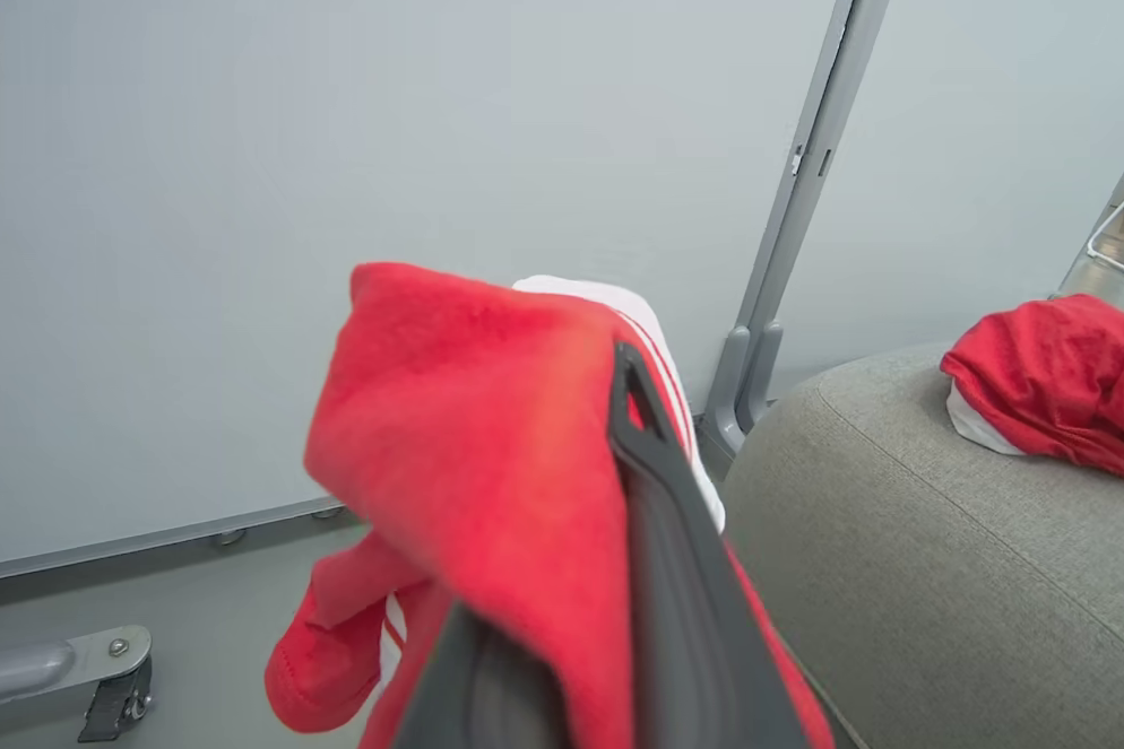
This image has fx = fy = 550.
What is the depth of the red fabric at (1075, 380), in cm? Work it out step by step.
Actual size: about 12.6 cm
Endpoints: (1057, 457), (1096, 298)
Size in pixels = sqrt((1096 - 1057)^2 + (457 - 298)^2) = 164 px
Distance from the camera = focal length * actual size / size in pixels = 550 * 12.6 / 164 = 42.3 cm
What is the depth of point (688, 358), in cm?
78.0
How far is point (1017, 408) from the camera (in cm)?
40.5
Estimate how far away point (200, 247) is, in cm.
43.3
